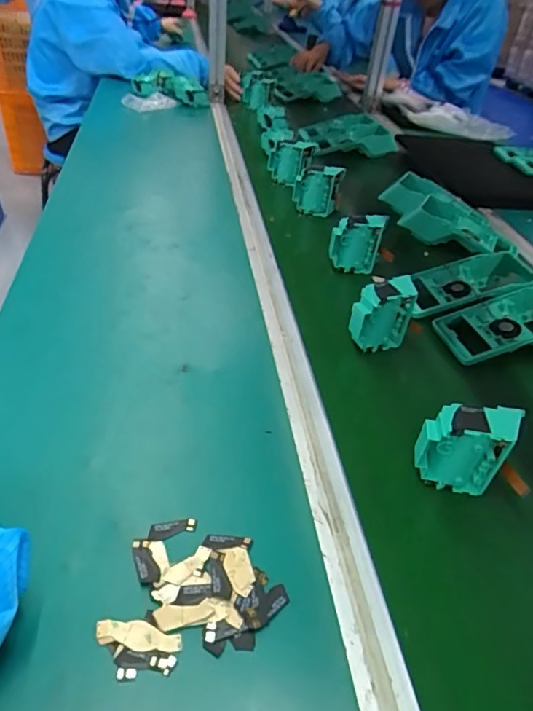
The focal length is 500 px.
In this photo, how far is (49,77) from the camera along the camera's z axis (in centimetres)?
153.5

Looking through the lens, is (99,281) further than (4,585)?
Yes

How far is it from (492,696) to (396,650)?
0.077 meters

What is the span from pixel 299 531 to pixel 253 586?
58mm

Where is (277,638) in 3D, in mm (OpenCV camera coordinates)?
(7, 185, 327)

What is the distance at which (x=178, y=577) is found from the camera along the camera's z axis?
1.138 ft

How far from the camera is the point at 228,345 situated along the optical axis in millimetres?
555

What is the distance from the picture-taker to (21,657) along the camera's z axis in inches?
12.03

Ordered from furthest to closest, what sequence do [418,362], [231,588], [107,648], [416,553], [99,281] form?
[99,281] > [418,362] > [416,553] > [231,588] > [107,648]

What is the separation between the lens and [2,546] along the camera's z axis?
11.23 inches

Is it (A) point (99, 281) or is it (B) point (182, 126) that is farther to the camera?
(B) point (182, 126)

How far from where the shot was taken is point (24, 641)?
31.2 cm

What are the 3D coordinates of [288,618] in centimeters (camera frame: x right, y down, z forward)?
(1.5, 17.7, 33.6)

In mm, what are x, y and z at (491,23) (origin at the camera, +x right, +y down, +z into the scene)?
(756, -1117, 1687)

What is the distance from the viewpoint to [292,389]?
0.506m

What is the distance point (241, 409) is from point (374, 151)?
35.45 inches

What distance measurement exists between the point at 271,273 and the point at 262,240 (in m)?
0.095

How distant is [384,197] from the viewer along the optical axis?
0.896 meters

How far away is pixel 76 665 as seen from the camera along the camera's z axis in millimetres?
305

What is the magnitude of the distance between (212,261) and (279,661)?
1.654 ft

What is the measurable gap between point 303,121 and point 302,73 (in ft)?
1.557

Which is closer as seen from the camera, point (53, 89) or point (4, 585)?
point (4, 585)

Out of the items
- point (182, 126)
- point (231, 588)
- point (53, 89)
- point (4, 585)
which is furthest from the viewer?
point (53, 89)
